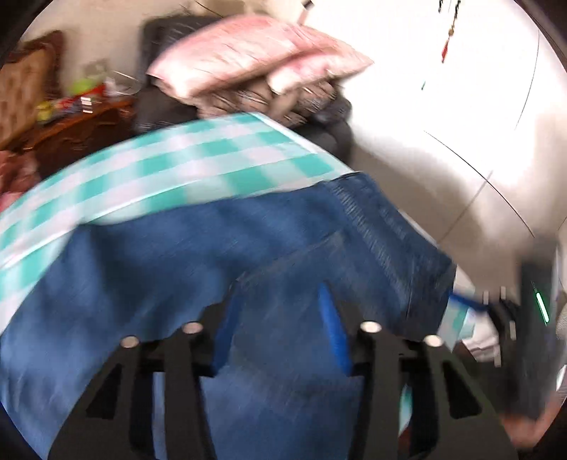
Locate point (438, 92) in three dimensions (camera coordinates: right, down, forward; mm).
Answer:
(600, -538, 547)

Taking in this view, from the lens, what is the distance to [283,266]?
18.8 cm

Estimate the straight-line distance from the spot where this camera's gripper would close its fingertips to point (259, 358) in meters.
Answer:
0.059

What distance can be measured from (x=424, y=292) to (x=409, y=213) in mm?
835

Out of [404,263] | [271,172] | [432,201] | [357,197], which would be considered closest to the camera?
[404,263]

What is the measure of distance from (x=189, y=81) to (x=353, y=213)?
1.860ft

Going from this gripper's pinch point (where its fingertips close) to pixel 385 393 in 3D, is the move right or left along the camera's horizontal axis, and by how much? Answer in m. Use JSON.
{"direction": "right", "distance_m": 0.030}

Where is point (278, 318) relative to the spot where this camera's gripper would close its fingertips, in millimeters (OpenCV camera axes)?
(-4, 32, 28)

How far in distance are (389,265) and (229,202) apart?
16.8cm

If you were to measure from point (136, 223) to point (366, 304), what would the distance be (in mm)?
223

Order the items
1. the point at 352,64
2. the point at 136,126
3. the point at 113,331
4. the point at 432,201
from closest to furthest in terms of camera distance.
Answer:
the point at 113,331, the point at 136,126, the point at 352,64, the point at 432,201

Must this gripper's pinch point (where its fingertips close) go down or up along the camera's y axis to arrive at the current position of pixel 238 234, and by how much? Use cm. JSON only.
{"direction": "up", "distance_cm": 3.2}

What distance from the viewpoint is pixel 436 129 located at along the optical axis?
2.068ft

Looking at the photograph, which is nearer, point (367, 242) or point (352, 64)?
point (367, 242)

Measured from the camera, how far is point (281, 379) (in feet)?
0.424

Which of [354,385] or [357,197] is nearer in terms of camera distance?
[354,385]

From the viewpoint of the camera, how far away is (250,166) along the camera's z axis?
0.312 m

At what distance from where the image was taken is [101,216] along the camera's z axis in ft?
0.679

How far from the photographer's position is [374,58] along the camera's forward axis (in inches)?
26.41

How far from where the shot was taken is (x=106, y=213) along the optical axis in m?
0.213

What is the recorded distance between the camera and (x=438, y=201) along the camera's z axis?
0.747 meters

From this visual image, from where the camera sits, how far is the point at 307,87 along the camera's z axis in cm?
68.3

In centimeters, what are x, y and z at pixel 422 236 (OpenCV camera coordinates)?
(17.4, 0.5, 23.2)

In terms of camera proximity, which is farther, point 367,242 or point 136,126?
point 136,126

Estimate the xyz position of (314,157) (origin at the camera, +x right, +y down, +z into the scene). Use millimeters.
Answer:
(54, -129, 358)

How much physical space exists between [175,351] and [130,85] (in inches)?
48.95

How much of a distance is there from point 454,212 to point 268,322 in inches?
36.21
